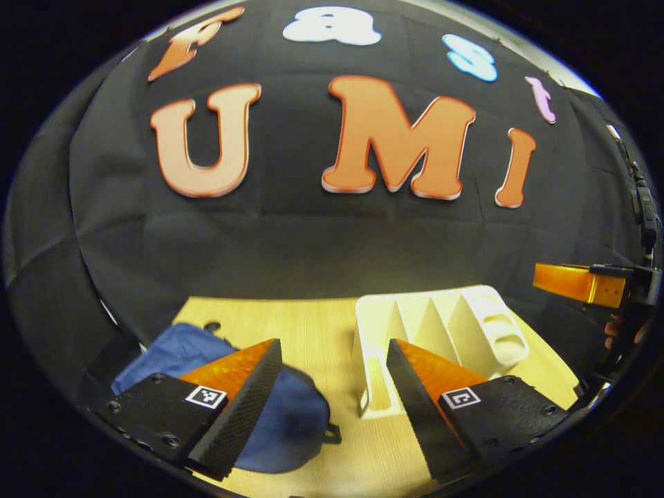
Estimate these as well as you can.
The spot at pixel <290, 104> sits 37.4 centimetres from the camera.
The real-world distance between the spot at pixel <381, 299> and the spot at pixel <284, 101> is approximately 53.3 centimetres.
The spot at pixel <307, 330> appears at a camera distance of 59.3 centimetres.
A straight line from the spot at pixel <290, 104> to the spot at pixel <307, 330> would be 65.4 centimetres long.
Looking through the camera, the spot at pixel <182, 215> is about 50.7 centimetres away.
The camera sees the spot at pixel <487, 373> at a depth of 30.5 centimetres.
Relative to the camera, the spot at pixel <284, 101> sits at a depth of 36.8 centimetres.
The spot at pixel <355, 250> appears at a camera distance of 61.3 centimetres.
